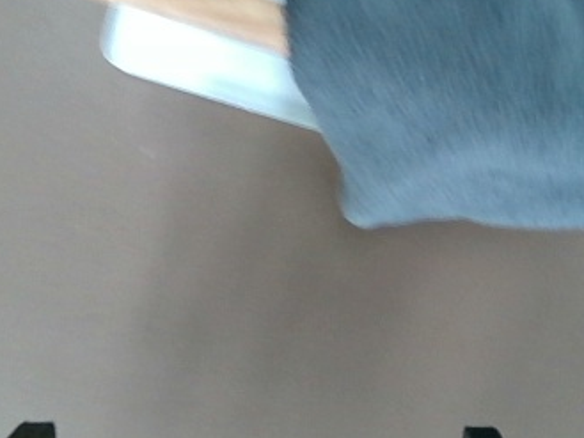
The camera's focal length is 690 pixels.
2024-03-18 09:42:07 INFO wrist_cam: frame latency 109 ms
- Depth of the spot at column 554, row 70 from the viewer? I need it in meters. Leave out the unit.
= 0.184
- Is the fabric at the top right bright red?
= No, it's greyish blue.
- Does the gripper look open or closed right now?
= It looks open, with its two dark tips far apart at the bottom edge.
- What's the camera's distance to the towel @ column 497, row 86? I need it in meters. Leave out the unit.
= 0.184
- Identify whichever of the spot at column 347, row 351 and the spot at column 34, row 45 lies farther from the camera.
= spot at column 347, row 351
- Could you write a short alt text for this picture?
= A blurry close-up of a soft cloth beside a pale, flat-edged object on a plain brownish surface.
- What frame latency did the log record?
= 109 ms
